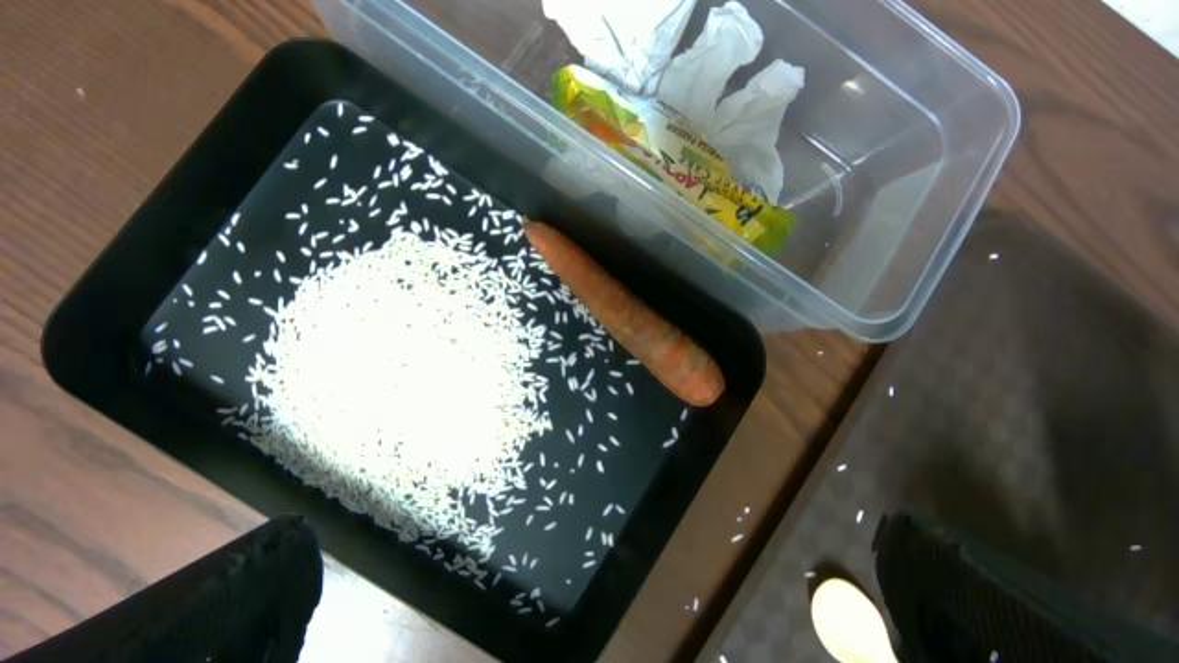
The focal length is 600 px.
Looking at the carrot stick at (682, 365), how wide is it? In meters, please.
0.022 m
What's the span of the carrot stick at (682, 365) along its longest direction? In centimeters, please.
12.8 cm, roughly.
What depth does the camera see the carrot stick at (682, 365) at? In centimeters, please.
About 29.0 cm.
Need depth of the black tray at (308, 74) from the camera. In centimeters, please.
About 28.6 cm from the camera.
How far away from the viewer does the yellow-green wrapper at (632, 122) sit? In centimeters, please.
Looks like 27.0 cm.
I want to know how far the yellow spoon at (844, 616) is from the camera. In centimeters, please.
Depth: 30.7 cm.
